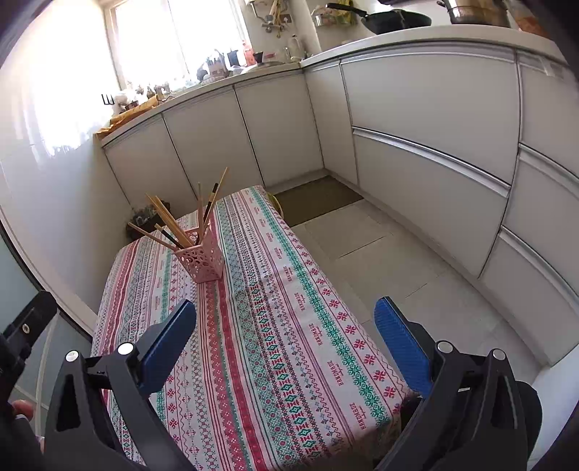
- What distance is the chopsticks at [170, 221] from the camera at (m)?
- The depth is 0.437 metres.
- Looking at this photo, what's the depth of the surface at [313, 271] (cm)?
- 40.9 centimetres, roughly.
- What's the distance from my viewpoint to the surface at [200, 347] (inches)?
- Estimated at 13.0 inches.
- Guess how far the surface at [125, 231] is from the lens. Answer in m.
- Roughly 0.939 metres.
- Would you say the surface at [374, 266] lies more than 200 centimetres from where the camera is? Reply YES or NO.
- NO.
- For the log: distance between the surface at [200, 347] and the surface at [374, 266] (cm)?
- About 65.5 centimetres, straight-line.
